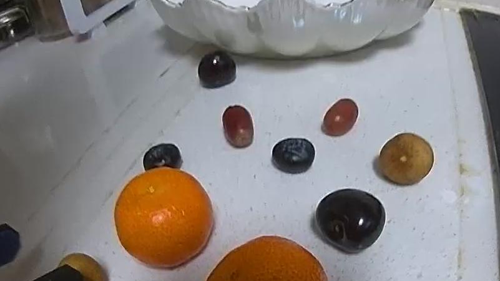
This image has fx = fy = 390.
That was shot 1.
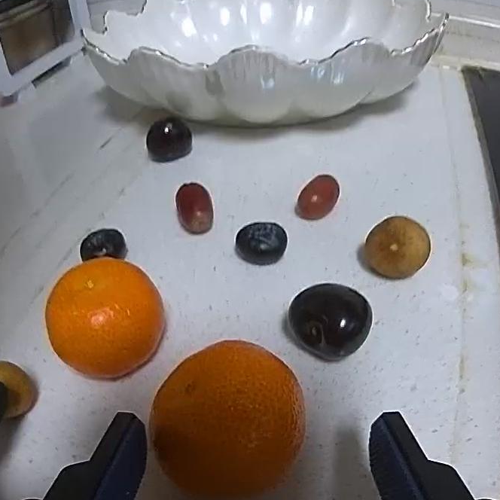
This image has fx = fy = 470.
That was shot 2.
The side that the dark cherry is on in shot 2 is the right.
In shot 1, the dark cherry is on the right.
